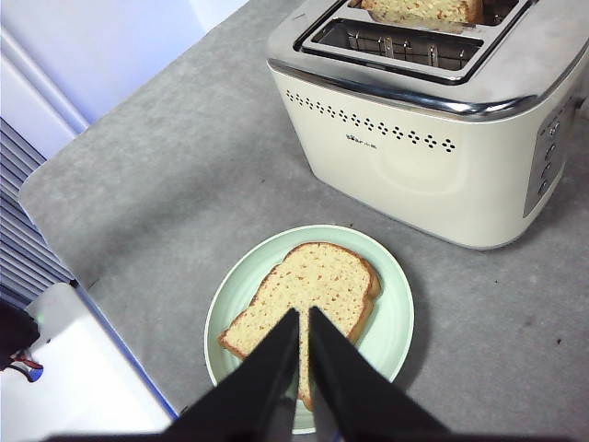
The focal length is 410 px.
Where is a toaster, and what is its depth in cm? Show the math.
Pixel: (413, 166)
Endpoints: (293, 124), (570, 124)
Apparent size = 570 − 293 = 277 px
True size ≈ 23.8 cm
Distance from the camera = focal length × true size / apparent size = 410 × 23.8 / 277 = 35.2 cm
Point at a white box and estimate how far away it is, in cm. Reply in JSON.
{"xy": [82, 378], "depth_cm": 45.5}
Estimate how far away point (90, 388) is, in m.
0.44
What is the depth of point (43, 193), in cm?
68.6
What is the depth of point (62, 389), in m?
0.45
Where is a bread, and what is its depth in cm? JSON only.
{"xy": [317, 275], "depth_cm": 41.1}
